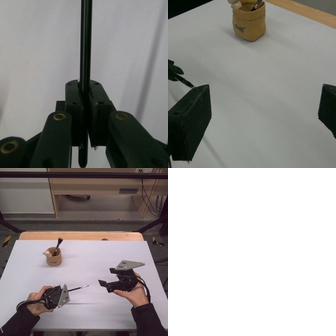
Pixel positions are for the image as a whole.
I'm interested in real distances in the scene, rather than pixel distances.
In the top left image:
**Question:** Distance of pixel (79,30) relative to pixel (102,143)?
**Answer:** 16.2 cm

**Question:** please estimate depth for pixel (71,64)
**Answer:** 19.7 cm

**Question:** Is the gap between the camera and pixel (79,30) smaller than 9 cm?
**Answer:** No

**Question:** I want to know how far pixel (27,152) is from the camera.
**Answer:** 5.5 cm

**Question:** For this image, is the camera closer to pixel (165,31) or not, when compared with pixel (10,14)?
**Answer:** Yes

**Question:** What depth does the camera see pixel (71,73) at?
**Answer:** 19.4 cm

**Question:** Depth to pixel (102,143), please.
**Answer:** 8.1 cm

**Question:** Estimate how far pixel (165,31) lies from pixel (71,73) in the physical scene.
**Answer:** 11.0 cm

